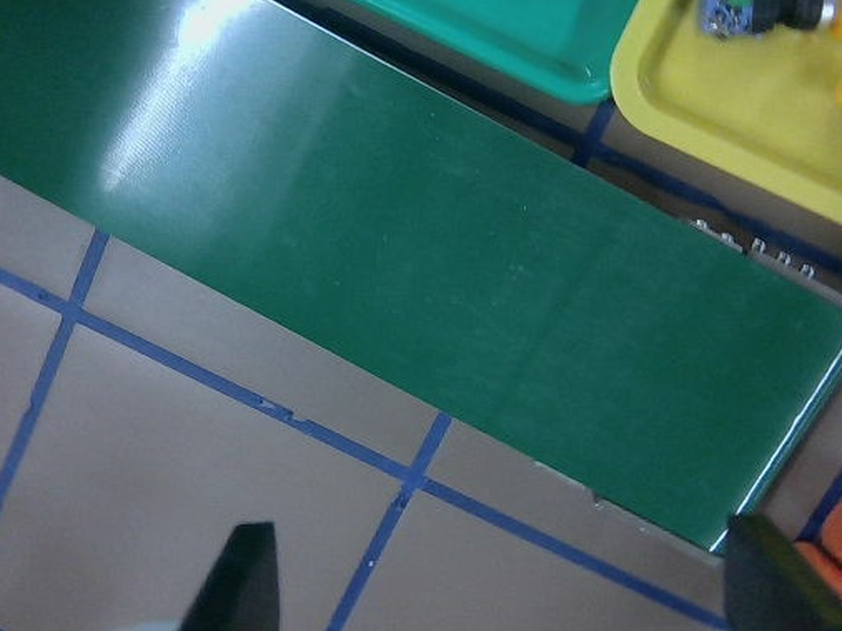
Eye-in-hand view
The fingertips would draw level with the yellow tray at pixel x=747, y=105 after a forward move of 29.9 centimeters.
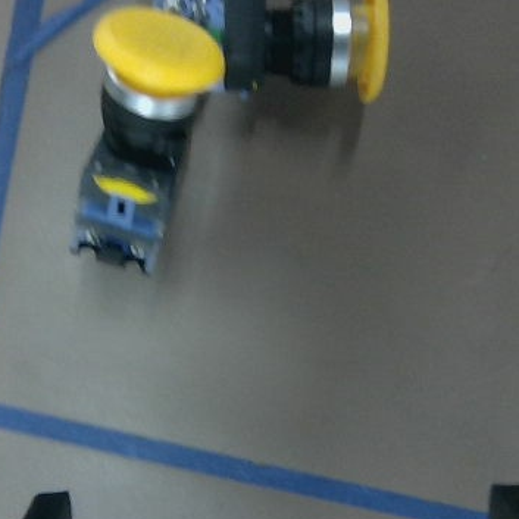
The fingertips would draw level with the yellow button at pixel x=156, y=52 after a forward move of 6.3 centimeters.
